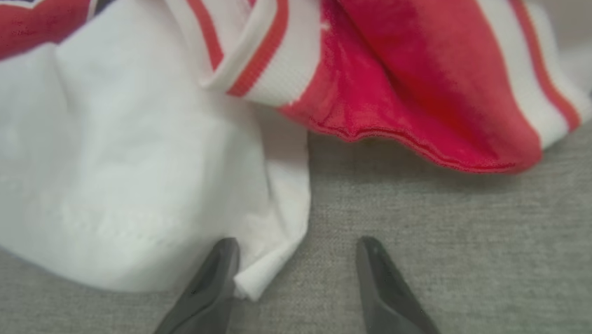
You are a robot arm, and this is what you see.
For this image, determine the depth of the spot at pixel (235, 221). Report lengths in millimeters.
The depth is 92 millimeters.
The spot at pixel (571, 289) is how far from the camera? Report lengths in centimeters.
Maybe 7.5 centimeters.
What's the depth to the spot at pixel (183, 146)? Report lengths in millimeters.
About 81 millimeters.
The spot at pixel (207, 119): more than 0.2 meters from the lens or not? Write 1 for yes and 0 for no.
0
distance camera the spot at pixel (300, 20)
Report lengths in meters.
Somewhere near 0.080 meters.
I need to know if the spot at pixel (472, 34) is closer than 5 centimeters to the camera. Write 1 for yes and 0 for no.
0
